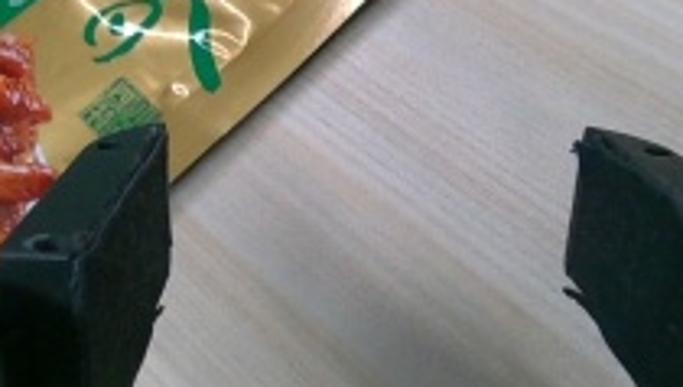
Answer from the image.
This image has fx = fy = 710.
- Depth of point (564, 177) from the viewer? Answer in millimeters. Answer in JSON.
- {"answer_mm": 144}
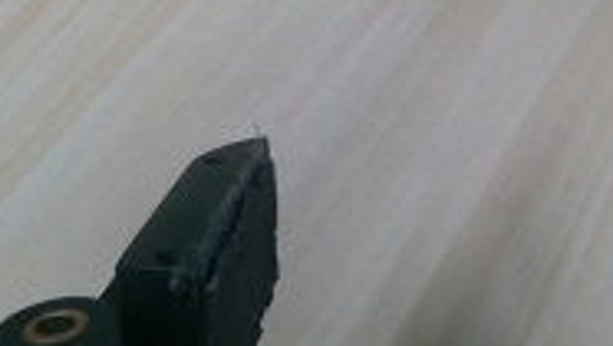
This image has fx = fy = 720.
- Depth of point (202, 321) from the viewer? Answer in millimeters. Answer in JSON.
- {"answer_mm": 72}
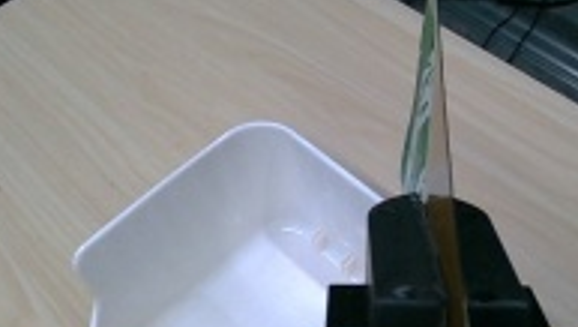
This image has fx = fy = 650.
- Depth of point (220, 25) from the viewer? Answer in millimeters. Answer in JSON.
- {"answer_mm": 524}
